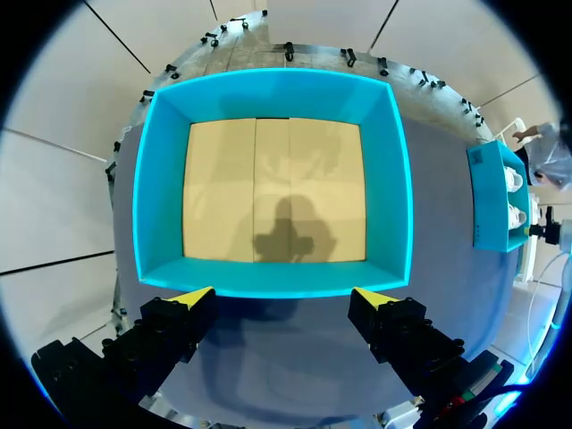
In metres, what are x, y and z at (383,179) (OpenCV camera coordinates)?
(0.157, -0.063, 0.266)

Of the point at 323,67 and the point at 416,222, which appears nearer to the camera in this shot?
the point at 416,222

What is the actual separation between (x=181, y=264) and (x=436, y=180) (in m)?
0.577

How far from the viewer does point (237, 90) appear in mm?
247

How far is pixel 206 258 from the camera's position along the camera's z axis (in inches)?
13.25

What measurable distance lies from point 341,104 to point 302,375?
0.590 meters

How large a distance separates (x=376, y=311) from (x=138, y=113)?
5.840ft

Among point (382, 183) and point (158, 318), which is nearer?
point (158, 318)

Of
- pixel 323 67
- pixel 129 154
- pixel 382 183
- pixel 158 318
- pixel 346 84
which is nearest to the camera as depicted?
pixel 158 318

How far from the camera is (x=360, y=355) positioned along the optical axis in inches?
13.55

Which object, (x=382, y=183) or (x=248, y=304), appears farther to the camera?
(x=248, y=304)

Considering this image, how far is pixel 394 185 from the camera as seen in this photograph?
23.6 cm

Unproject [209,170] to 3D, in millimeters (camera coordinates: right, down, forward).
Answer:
(-144, -94, 336)

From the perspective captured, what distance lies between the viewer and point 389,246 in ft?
0.832

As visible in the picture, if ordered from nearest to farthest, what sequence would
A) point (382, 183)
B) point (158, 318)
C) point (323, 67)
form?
point (158, 318) → point (382, 183) → point (323, 67)

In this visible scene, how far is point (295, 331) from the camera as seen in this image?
1.125ft

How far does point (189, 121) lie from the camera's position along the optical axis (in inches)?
12.77

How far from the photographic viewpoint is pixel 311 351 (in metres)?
0.343

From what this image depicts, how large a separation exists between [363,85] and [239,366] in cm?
61.3

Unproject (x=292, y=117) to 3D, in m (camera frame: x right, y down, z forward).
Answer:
(0.016, -0.199, 0.334)

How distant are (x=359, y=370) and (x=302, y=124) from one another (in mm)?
600

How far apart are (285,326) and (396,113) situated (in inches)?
16.75

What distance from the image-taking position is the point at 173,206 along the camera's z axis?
0.998ft
